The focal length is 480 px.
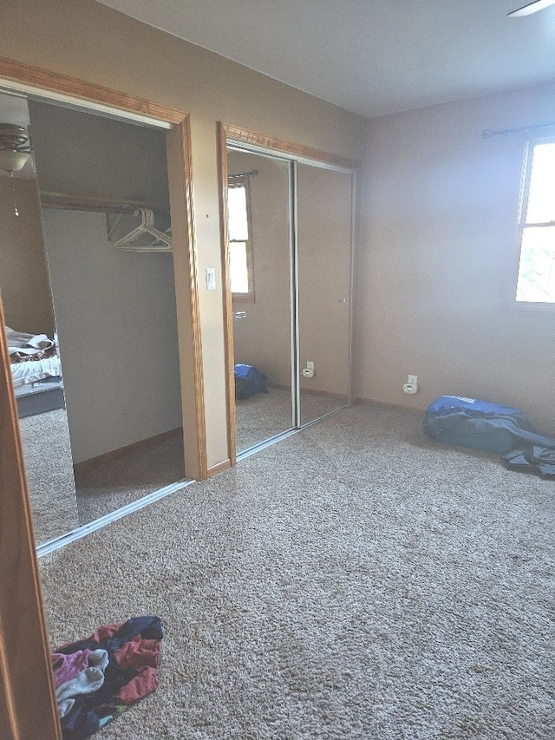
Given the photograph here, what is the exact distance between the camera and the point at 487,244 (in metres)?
3.66

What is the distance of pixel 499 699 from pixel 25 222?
106 inches

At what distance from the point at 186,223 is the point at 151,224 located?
557mm

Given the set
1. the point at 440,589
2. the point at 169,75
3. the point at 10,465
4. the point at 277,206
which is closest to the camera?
the point at 10,465

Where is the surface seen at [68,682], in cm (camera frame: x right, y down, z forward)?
(-69, 103, 157)

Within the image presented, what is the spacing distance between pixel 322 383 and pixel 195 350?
1.84 meters

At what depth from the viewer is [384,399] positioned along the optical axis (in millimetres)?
4441

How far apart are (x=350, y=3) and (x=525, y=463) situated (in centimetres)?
282

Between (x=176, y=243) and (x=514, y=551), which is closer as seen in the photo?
(x=514, y=551)

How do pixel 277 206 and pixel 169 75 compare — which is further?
pixel 277 206

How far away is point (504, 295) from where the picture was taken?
3637 mm

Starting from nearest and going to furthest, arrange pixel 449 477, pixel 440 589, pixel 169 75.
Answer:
pixel 440 589 < pixel 169 75 < pixel 449 477

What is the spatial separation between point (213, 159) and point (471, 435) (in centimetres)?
257

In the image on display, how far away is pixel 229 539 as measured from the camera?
2418 mm

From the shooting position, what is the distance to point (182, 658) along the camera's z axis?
1.70 meters

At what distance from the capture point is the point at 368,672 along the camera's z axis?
1641 mm

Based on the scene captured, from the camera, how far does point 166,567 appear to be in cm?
220

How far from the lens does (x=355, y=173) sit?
13.3 feet

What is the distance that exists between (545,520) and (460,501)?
17.0 inches

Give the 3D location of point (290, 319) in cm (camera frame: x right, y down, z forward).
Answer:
(10, -40, 376)

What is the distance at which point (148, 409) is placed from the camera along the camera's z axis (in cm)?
362

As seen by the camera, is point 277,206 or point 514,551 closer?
point 514,551

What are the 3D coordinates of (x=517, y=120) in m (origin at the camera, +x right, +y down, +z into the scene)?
(1.71, -1.78, 3.39)
